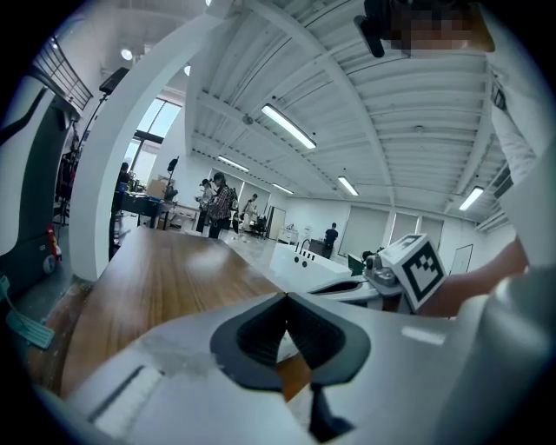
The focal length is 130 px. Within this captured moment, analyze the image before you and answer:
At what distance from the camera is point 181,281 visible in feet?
1.102

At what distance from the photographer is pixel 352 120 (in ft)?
5.295

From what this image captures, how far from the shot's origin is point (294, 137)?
253.5 cm

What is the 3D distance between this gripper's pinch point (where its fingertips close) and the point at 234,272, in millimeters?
497

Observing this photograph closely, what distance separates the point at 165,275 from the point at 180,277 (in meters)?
0.048

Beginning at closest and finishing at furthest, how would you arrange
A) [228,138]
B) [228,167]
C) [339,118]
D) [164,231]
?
[164,231] < [339,118] < [228,138] < [228,167]

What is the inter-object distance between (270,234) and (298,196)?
185.7 centimetres

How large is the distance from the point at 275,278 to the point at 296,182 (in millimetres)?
3728

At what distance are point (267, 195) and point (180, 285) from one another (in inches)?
190.33

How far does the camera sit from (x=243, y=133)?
281.4 cm

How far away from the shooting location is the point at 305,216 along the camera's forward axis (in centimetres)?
505.8

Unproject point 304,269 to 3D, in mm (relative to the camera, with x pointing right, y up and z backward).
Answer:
(398, -783, -2182)

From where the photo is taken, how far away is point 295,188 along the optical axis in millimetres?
4811

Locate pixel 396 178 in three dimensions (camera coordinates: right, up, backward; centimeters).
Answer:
(284.3, 113.9, -253.3)

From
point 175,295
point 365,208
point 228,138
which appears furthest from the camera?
point 365,208

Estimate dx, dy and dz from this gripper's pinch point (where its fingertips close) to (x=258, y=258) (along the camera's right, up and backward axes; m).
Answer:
(-0.559, -0.766, -2.966)

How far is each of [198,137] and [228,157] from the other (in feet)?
3.679

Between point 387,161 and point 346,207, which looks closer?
point 387,161

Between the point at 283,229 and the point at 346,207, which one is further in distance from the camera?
the point at 283,229

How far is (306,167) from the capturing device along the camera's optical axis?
129.76 inches

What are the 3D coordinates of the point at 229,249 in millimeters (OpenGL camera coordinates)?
(-334, -164, -811)

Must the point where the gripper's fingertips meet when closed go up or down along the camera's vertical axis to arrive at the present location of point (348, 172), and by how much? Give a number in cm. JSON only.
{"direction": "up", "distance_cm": 147.9}

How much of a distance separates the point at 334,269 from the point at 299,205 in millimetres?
3674

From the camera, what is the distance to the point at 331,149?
2.572m

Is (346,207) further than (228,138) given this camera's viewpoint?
Yes

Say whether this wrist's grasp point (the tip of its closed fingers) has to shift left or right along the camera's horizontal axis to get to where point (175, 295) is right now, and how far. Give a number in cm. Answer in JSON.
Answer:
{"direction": "left", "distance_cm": 28.9}

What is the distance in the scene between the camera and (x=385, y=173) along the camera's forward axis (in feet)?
7.324
